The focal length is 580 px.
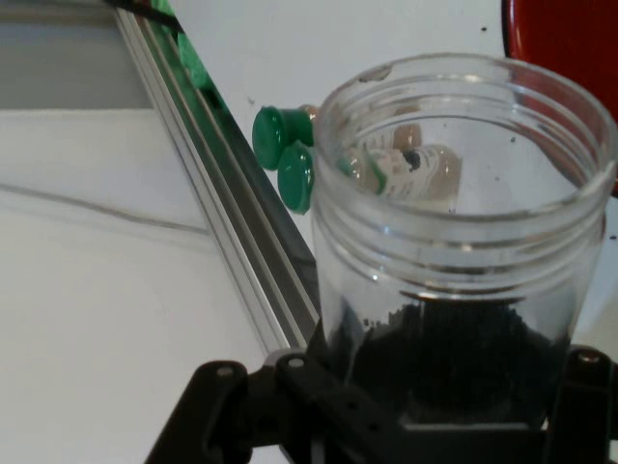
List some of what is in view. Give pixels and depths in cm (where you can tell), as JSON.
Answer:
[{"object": "jar", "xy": [463, 233]}, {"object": "spice bottles", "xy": [291, 156], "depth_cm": 31.3}]

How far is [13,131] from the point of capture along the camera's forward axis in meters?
0.809

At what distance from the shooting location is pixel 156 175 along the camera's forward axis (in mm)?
831

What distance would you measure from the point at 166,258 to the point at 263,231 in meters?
0.133

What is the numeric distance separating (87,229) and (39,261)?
0.239 feet

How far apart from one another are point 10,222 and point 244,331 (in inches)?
12.19

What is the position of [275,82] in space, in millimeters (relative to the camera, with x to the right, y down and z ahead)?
(-31, -137, 536)

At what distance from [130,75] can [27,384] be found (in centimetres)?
57.4

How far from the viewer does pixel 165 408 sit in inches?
23.75

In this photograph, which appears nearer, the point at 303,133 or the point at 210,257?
the point at 303,133

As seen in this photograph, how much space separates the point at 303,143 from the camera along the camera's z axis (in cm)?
33.3

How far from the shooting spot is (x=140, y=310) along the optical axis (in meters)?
0.676

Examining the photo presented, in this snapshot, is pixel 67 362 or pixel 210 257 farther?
pixel 210 257

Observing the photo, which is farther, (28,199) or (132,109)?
(132,109)

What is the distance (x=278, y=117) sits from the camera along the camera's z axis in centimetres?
33.1

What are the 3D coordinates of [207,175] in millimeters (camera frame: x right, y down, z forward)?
(-132, -73, 753)

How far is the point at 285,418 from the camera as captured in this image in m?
0.133

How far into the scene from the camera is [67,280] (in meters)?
0.674
